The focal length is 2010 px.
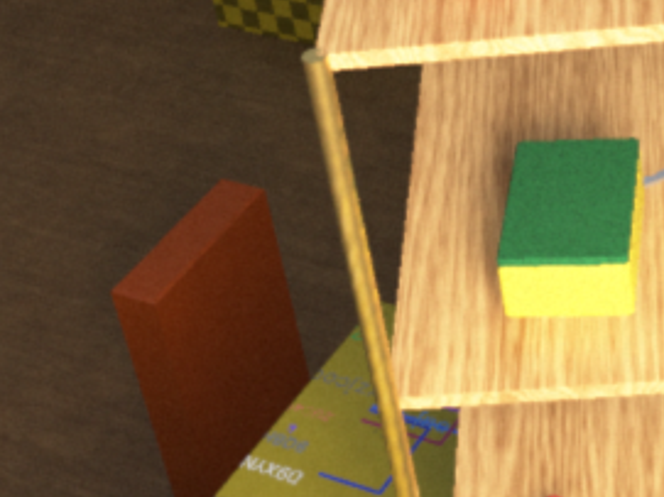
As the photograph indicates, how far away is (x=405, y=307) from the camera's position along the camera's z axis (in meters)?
1.089

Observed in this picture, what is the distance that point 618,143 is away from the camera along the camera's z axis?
3.622 ft

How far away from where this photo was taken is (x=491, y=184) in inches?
45.74

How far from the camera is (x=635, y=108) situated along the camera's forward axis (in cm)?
119.6
